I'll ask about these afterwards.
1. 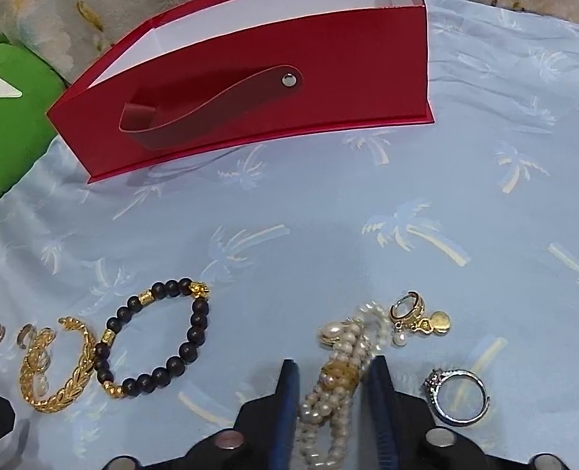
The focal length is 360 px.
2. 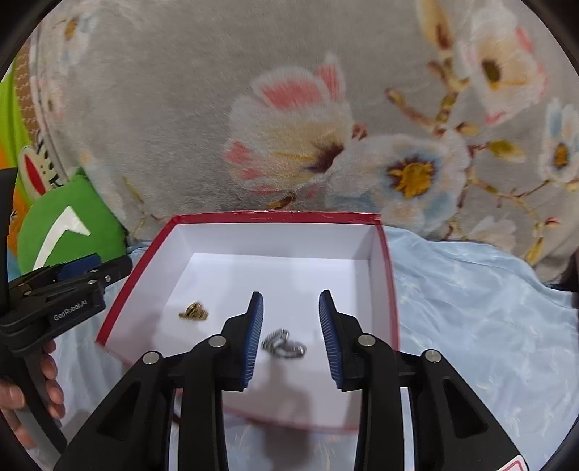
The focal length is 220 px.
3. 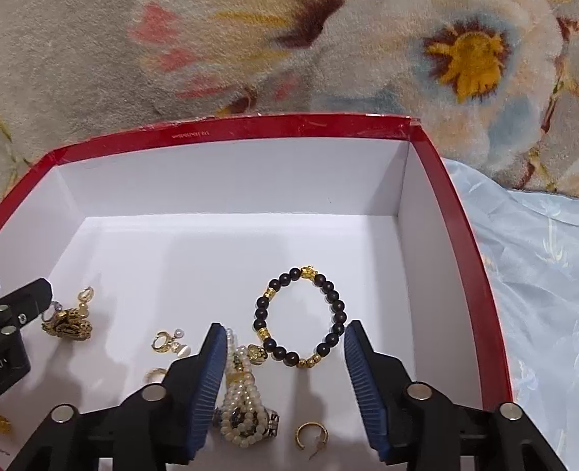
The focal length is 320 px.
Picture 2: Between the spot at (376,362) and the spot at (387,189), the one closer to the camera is the spot at (376,362).
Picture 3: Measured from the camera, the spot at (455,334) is 12.2cm away.
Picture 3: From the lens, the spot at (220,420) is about 14.4cm away.
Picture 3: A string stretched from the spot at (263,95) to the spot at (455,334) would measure 21.7cm.
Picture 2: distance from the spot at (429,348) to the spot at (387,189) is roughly 22.4cm
